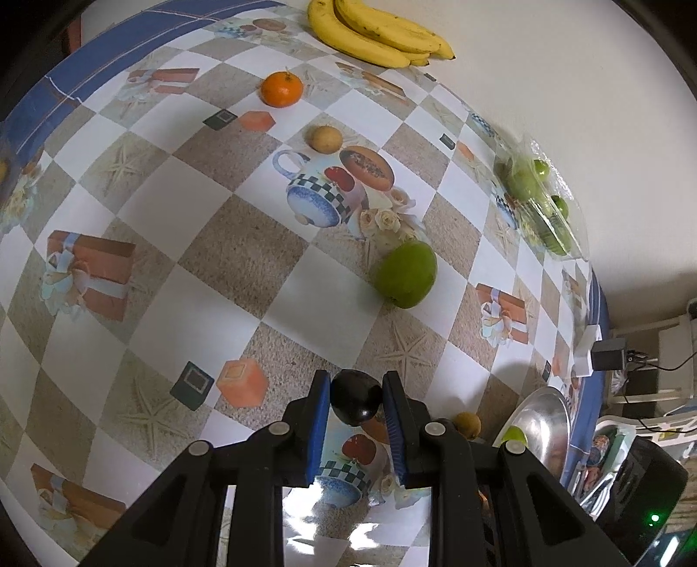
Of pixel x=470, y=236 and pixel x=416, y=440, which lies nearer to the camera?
pixel x=416, y=440
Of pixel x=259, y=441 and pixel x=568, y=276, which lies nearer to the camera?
pixel x=259, y=441
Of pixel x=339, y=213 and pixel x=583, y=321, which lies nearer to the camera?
pixel x=339, y=213
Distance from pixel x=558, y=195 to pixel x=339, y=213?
roughly 39.8 centimeters
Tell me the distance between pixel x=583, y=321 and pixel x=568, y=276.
roughly 9.8 centimeters
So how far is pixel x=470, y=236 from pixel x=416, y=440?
roughly 22.3 centimeters
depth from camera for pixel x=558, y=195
roughly 32.3 centimeters
